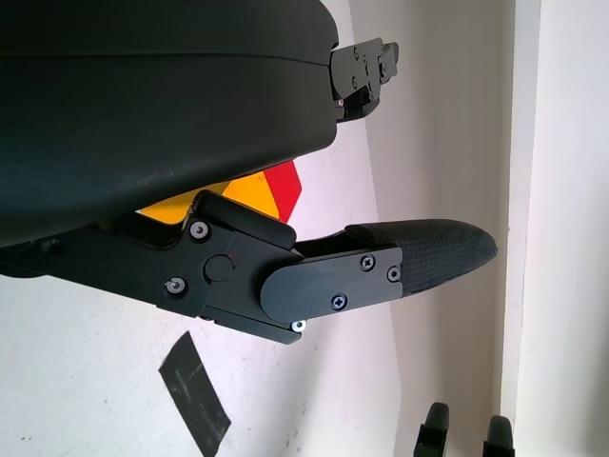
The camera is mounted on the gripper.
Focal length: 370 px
The distance between the lens and the spot at (32, 384) is 14.1cm.
The spot at (86, 357) appears at a camera distance of 16.0cm.
A straight line from the spot at (83, 403) to the spot at (51, 287) would be 5.5cm long.
The spot at (85, 345) lies at roughly 15.9cm from the camera.
